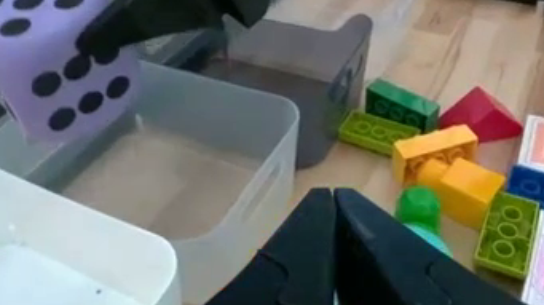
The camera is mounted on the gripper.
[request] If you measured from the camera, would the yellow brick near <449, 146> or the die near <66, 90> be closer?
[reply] the die
